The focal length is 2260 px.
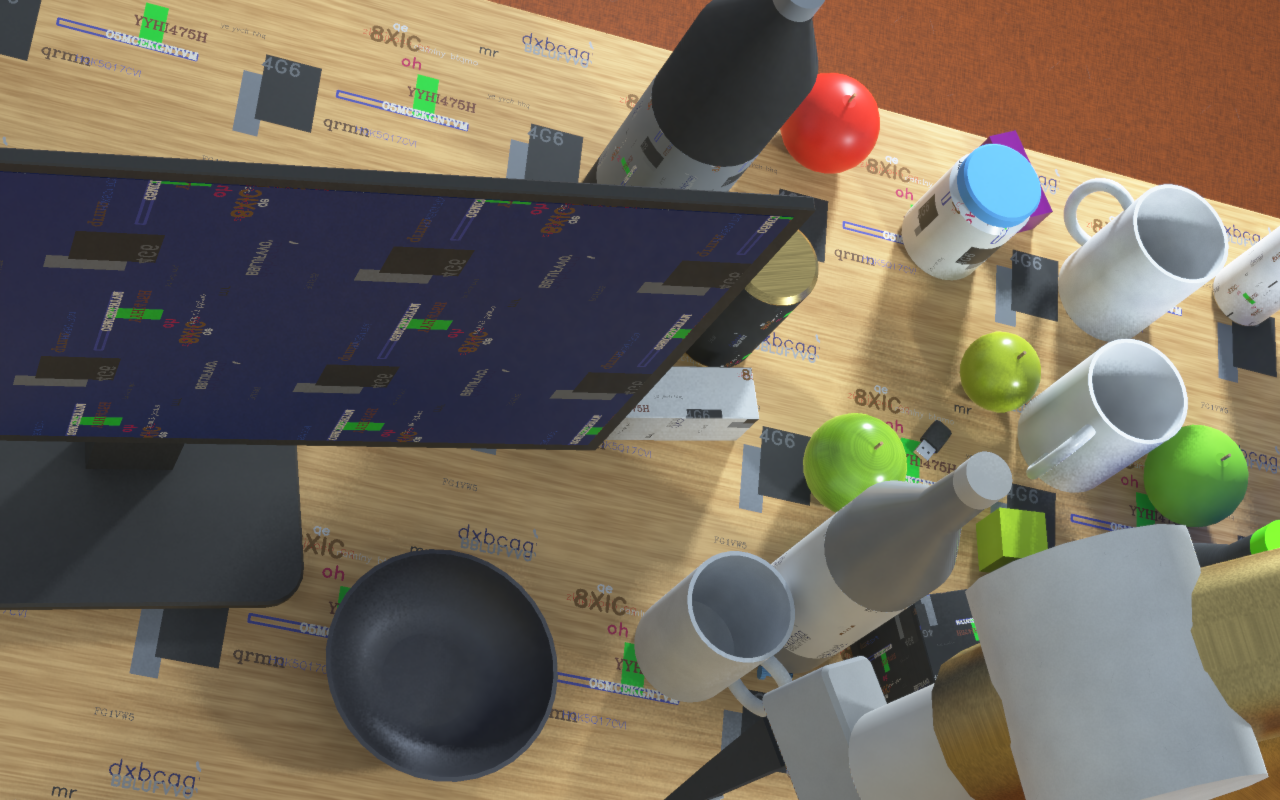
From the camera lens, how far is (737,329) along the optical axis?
1.57 m

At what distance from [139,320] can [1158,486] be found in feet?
2.67

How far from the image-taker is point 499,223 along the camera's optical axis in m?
1.14

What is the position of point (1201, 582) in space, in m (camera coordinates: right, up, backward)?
(0.231, -0.075, -0.929)

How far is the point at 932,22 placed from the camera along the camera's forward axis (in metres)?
3.02

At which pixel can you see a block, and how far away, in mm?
[1009, 537], 1621 mm

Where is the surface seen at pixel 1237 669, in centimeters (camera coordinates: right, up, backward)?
(24.0, -10.8, -90.6)

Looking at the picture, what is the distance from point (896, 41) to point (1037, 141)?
231 mm

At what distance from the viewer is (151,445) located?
1.41 m

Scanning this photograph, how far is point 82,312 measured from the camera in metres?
1.19

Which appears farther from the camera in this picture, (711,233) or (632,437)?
(632,437)

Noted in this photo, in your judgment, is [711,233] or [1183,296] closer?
[711,233]

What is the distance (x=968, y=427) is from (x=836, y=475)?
16.4 cm

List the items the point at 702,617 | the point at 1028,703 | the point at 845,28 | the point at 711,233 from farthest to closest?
the point at 845,28 → the point at 702,617 → the point at 711,233 → the point at 1028,703

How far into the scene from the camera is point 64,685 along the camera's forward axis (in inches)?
54.76

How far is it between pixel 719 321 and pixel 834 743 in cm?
57.8

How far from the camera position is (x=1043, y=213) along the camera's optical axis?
5.737 ft

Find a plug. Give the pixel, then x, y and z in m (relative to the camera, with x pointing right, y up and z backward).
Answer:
(932,440), at (0.215, -0.030, -1.662)

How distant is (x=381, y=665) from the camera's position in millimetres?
1460
